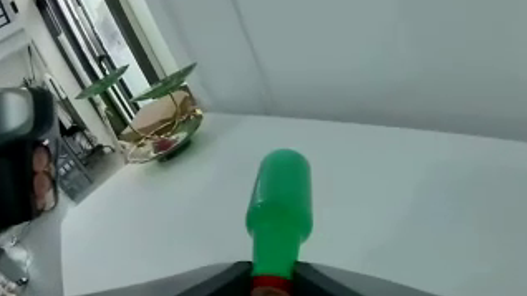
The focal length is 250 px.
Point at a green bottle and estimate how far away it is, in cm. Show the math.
Location: (280, 202)
Opposite edges: (246, 227), (312, 227)
Apparent span = 312 − 246 = 66 px
Real span ≈ 3.2 cm
Depth = focal length × real span ÷ apparent span = 250 × 3.2 ÷ 66 = 12.1 cm
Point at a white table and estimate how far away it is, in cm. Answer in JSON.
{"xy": [496, 212], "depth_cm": 21.9}
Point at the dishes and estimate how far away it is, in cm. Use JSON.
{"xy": [168, 144], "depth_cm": 65.1}
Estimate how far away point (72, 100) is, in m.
3.150
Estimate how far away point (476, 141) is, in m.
0.309
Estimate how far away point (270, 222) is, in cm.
11.6
